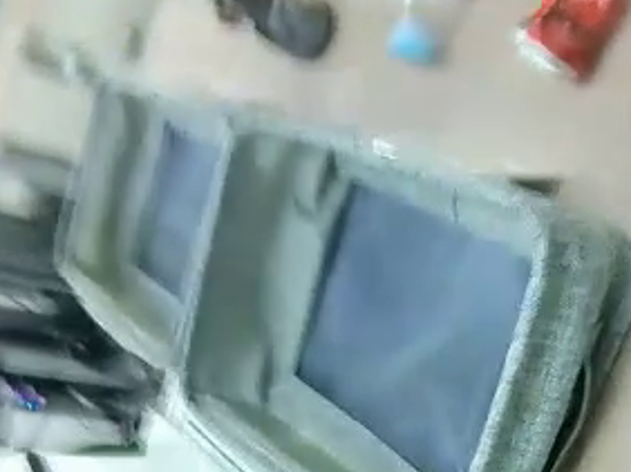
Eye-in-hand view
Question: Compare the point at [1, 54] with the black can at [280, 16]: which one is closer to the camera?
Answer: black can at [280, 16]

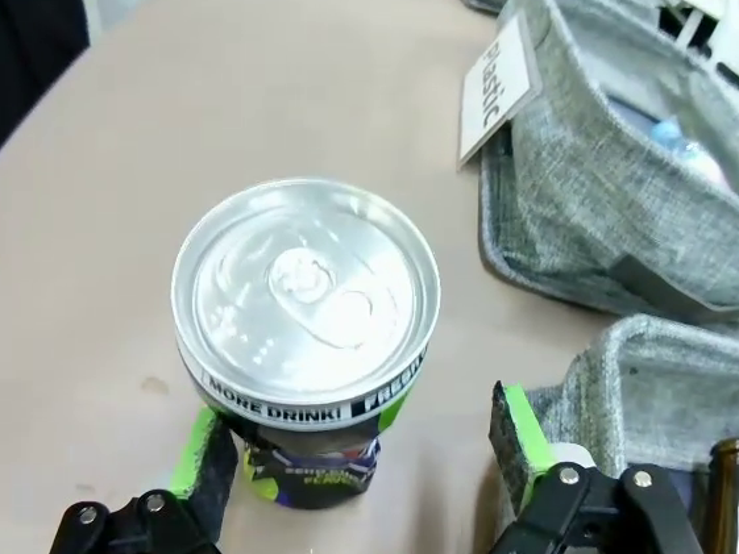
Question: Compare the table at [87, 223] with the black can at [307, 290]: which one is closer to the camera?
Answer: black can

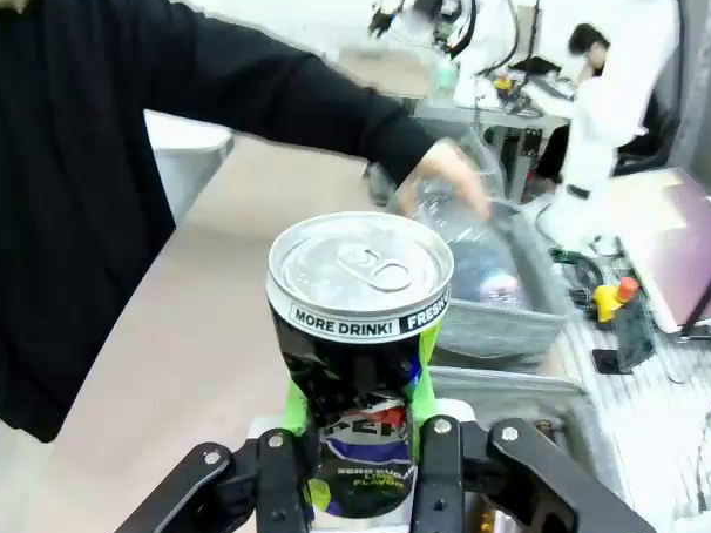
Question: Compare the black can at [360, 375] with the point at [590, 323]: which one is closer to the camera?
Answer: black can at [360, 375]

